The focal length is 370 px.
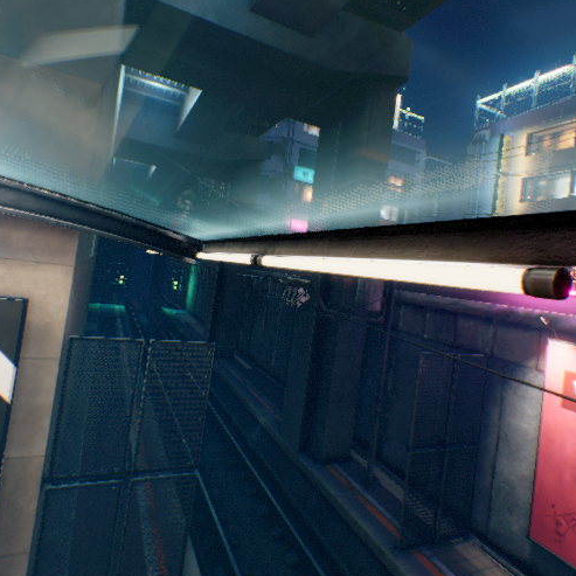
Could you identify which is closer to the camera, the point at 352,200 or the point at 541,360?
the point at 541,360

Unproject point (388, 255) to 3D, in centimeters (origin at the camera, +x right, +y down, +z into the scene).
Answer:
(47, -16, 176)

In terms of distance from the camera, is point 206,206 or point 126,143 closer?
point 126,143

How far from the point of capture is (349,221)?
13.3 metres

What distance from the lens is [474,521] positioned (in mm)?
10855

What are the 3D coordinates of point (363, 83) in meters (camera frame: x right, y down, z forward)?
(2.74, -7.46, 13.06)

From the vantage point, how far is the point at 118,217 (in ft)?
15.3

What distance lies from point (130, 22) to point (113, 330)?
2428 centimetres

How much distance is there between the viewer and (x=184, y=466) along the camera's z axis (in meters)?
7.21

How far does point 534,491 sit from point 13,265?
11.2 metres

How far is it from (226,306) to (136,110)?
1364 centimetres

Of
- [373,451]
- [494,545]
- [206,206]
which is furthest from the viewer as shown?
[206,206]

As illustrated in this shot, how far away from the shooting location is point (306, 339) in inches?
562

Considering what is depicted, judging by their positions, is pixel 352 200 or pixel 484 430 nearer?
pixel 484 430

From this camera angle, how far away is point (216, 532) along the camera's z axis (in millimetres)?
11056

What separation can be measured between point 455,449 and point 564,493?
2.44 m

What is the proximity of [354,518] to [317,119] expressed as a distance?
43.4ft

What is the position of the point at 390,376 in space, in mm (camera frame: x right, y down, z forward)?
(3702, 3143, 14076)

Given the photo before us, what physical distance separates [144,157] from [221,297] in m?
10.6

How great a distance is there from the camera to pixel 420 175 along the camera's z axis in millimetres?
38167

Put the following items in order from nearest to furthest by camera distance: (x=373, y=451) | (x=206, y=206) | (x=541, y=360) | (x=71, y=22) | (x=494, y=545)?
(x=71, y=22)
(x=541, y=360)
(x=494, y=545)
(x=373, y=451)
(x=206, y=206)

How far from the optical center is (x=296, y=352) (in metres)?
14.9

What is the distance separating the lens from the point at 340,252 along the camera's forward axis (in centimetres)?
212
